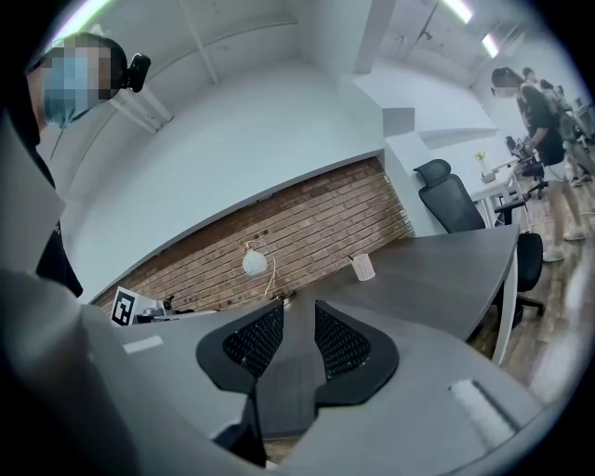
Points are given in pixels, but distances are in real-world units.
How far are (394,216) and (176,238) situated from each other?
1.662 m

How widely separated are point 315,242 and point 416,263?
0.600 m

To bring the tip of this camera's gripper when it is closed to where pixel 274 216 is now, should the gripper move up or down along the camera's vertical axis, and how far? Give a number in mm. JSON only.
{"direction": "up", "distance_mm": 171}

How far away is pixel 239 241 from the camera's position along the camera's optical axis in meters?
0.947

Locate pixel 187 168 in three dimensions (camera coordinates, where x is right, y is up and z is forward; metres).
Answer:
(-0.865, 0.505, 0.873)

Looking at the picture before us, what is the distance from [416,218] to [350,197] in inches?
20.97

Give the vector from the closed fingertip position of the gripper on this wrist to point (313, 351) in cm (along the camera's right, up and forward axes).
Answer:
(4.9, -25.8, 19.3)

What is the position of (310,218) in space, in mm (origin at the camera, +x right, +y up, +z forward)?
(85, 104, 959)

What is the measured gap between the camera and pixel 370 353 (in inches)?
1.75

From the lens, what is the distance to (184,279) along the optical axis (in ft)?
3.014

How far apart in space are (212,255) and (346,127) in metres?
1.402

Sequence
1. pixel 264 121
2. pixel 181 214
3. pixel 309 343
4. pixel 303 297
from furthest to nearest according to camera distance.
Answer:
1. pixel 264 121
2. pixel 181 214
3. pixel 303 297
4. pixel 309 343

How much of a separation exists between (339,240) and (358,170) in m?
0.572

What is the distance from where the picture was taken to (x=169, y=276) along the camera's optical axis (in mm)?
920

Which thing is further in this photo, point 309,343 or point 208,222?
point 208,222

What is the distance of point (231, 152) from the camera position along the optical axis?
880 mm

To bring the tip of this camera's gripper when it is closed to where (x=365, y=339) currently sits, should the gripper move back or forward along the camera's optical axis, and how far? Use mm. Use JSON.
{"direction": "back", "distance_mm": 52}

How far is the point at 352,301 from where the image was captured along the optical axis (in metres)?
0.463

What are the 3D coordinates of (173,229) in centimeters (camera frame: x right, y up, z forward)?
(-90.3, 2.8, 82.1)

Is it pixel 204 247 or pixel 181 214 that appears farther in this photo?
pixel 204 247

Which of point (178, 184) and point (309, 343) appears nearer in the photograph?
point (309, 343)

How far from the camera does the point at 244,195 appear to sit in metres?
0.839

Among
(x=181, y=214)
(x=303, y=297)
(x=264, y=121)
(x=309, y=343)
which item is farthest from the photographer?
(x=264, y=121)

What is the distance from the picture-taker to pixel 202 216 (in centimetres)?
82.8

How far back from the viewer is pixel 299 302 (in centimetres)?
66.9

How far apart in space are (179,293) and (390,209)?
181.9 cm

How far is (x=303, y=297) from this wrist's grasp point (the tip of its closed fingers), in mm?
685
